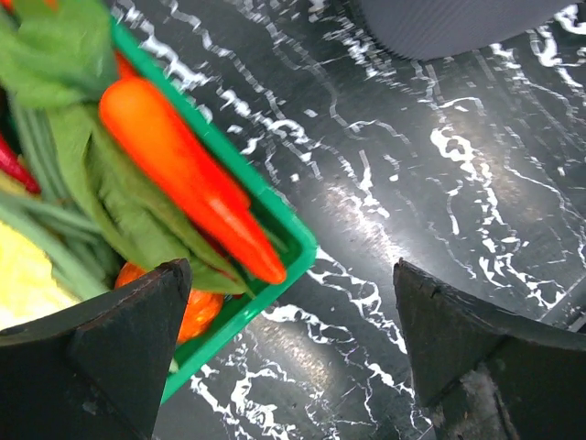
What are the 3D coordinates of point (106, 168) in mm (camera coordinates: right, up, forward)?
(-128, 38, 243)

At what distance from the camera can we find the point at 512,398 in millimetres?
70

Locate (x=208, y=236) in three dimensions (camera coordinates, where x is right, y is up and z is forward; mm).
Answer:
(-61, -10, 255)

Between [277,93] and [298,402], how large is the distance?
11.07 inches

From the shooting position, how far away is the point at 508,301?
0.336m

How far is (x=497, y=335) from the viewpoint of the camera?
0.239ft

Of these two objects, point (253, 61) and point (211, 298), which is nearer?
point (211, 298)

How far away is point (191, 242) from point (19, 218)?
0.108 m

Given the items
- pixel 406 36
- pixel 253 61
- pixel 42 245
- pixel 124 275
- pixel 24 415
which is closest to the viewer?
pixel 24 415

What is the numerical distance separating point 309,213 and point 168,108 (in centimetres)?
14.5

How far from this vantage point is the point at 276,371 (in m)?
0.323

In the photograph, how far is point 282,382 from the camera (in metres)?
0.323

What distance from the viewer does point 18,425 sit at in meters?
0.060

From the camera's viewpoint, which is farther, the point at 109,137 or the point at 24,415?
the point at 109,137

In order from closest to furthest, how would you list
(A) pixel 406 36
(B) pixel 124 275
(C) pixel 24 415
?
(C) pixel 24 415, (B) pixel 124 275, (A) pixel 406 36

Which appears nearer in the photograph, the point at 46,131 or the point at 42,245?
the point at 42,245

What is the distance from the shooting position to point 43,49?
0.793 ft

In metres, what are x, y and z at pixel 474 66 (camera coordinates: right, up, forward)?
(0.169, 0.146, 0.330)

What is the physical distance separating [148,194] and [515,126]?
0.329m

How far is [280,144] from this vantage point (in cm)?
32.0

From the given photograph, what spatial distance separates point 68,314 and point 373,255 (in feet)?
0.891

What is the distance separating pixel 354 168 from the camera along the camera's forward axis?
0.324 metres

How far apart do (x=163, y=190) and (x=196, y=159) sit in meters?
0.031
